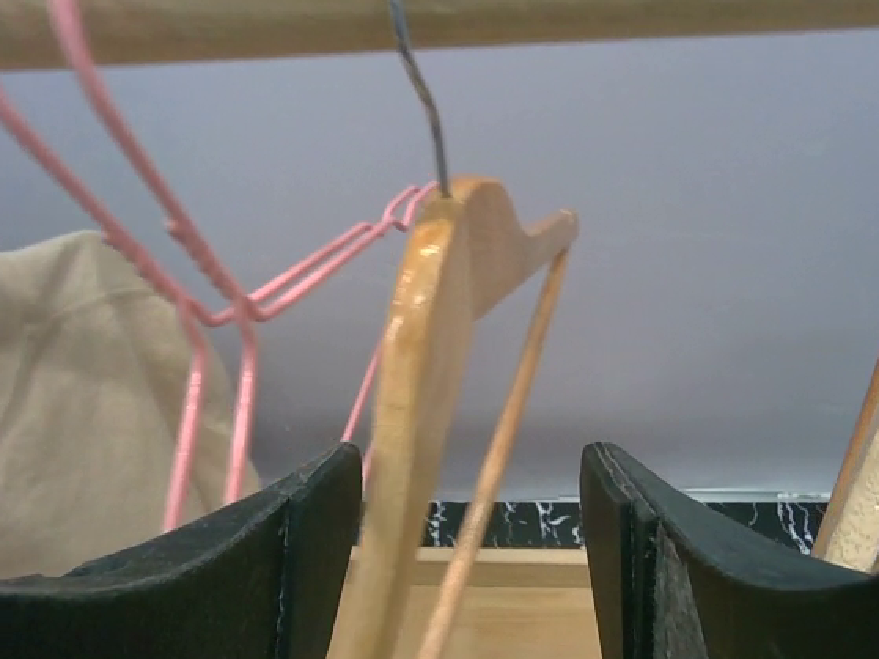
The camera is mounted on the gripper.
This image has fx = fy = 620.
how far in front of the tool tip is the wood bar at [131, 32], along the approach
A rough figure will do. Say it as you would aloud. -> Fifty-three millimetres
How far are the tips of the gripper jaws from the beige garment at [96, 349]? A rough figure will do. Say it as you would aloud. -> Three hundred thirty-three millimetres
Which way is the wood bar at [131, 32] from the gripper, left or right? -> Left
